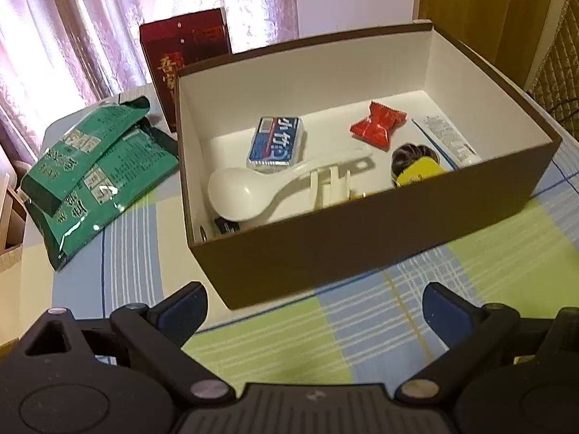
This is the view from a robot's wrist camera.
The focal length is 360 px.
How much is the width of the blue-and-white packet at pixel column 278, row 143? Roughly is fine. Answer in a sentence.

The physical width of the blue-and-white packet at pixel column 278, row 143 comes out to 6 cm.

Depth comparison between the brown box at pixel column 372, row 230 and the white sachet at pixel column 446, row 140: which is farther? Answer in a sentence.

Checking the brown box at pixel column 372, row 230 against the white sachet at pixel column 446, row 140, the farther from the camera turns out to be the white sachet.

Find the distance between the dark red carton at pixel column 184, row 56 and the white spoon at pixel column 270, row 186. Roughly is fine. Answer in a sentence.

Going straight from the dark red carton at pixel column 184, row 56 to the white spoon at pixel column 270, row 186 covers 19 cm.

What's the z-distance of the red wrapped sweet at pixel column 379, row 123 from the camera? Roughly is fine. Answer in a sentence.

Measured from the camera, the red wrapped sweet at pixel column 379, row 123 is 43 cm away.

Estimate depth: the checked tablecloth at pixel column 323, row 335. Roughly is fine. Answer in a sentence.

Along the camera's viewing axis, the checked tablecloth at pixel column 323, row 335 is 30 cm out.

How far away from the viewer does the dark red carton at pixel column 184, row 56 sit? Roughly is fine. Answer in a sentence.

The distance from the camera to the dark red carton at pixel column 184, row 56 is 39 cm.

